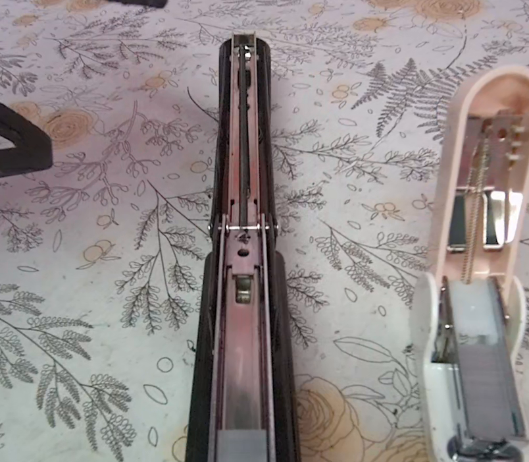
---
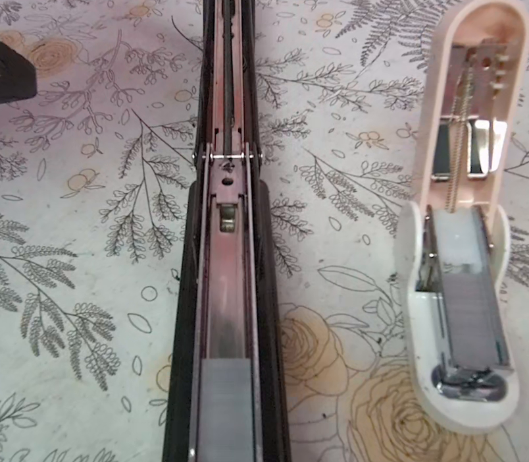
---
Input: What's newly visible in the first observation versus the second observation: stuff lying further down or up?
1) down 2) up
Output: 2
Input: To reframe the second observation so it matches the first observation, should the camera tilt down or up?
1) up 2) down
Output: 1
